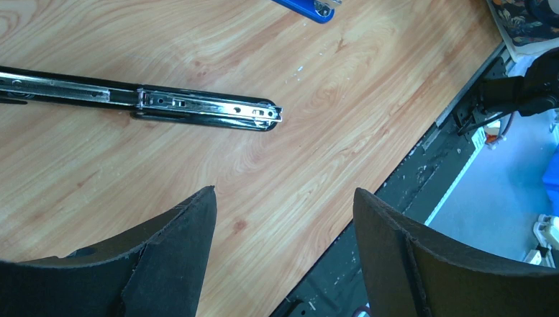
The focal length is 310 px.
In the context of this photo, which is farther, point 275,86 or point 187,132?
point 275,86

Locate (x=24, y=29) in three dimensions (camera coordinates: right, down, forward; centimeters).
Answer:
(-19.8, -10.0, 24.4)

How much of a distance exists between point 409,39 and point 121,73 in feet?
1.356

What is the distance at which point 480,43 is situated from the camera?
23.03 inches

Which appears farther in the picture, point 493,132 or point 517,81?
point 493,132

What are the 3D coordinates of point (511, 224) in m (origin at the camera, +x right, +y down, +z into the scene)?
(0.526, 0.149, 0.684)

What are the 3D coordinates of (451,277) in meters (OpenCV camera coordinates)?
(0.035, 0.024, 0.062)

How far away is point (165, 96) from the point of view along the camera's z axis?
0.275m

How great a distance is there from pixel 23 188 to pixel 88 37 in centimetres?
13.4

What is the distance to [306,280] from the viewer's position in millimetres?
399

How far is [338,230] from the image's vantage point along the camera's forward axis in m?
0.423

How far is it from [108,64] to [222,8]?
12.7cm

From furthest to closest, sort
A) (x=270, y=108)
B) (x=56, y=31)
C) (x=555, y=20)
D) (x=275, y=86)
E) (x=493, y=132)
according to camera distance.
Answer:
(x=493, y=132), (x=555, y=20), (x=275, y=86), (x=270, y=108), (x=56, y=31)

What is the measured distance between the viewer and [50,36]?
25.3cm

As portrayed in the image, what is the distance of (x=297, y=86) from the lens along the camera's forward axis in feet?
1.236

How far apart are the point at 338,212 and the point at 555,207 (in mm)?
732

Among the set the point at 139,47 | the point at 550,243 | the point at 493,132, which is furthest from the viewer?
the point at 550,243

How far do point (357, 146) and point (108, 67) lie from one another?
0.310m

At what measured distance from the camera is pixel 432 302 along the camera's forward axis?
7.0 centimetres

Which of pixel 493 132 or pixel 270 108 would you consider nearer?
pixel 270 108

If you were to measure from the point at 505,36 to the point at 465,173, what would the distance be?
30.2cm

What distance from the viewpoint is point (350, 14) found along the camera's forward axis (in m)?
0.413

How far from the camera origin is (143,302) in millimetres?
73
